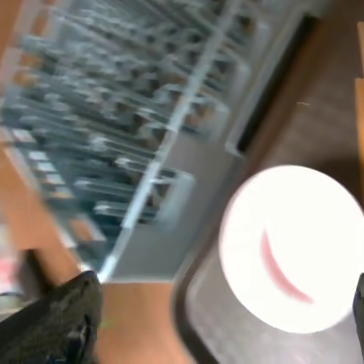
**Question:** What lateral offset do the fingertips have to make up to be aligned with the white bowl at (x=297, y=248) in centimeters? No need to be exact. Digits only. Positive means left.
**Answer:** -6

**Question:** After going 7.5 centimetres forward, am I still short of the white bowl at (x=297, y=248)?
**Answer:** Yes

